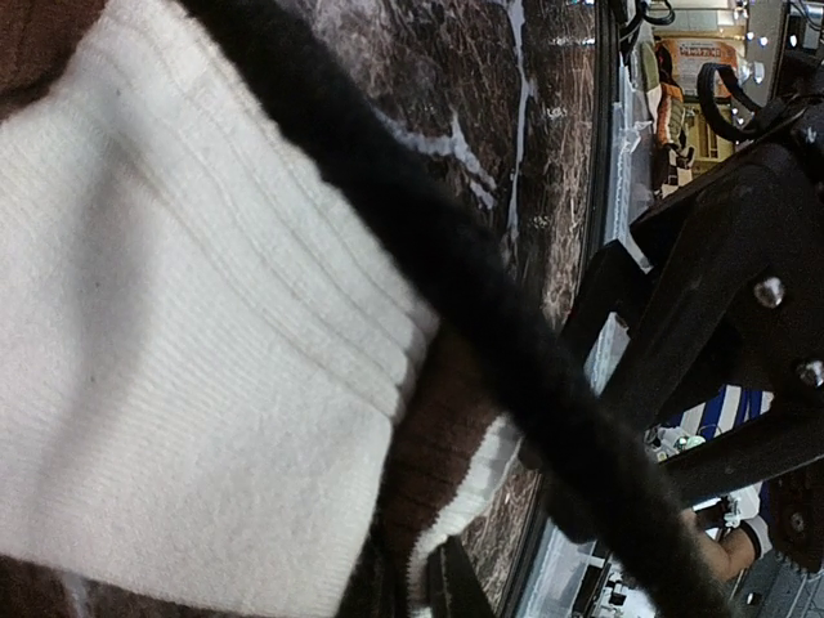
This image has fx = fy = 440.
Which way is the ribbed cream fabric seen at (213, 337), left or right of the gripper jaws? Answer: left
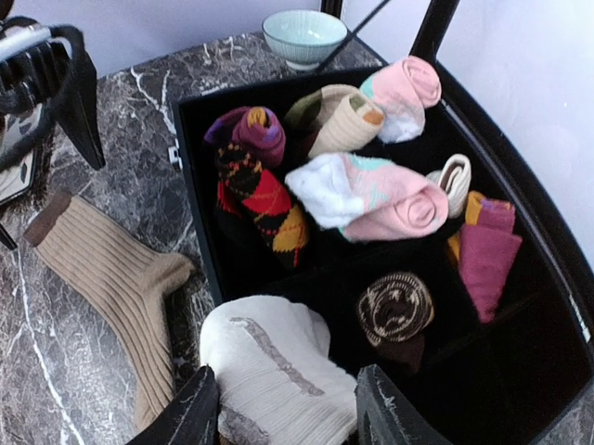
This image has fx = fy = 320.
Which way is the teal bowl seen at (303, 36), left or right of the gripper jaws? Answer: right
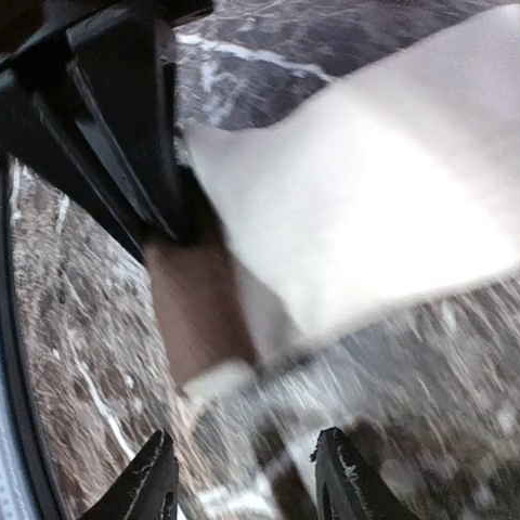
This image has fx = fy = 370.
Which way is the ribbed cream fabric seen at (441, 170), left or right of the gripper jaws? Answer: right
